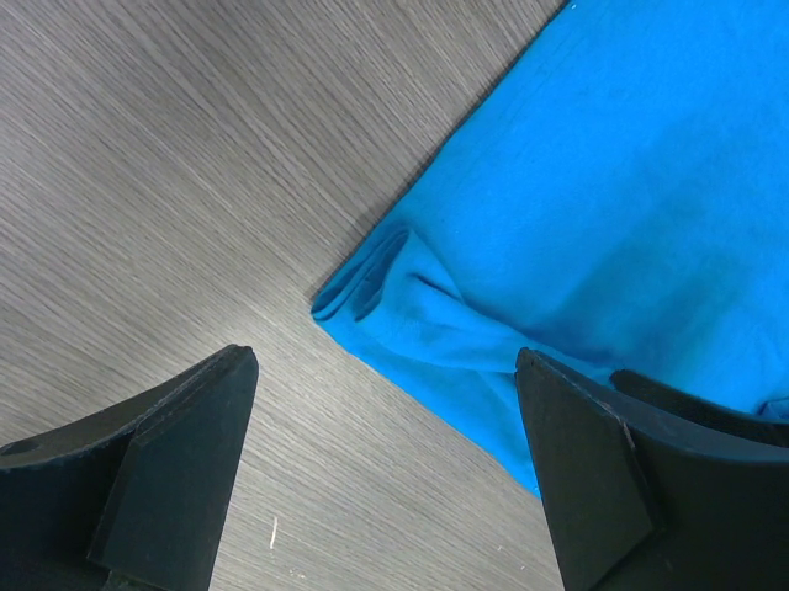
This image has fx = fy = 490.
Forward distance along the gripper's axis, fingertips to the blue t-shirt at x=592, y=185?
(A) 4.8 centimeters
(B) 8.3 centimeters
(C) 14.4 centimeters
C
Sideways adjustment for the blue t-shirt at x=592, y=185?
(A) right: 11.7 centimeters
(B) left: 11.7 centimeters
A
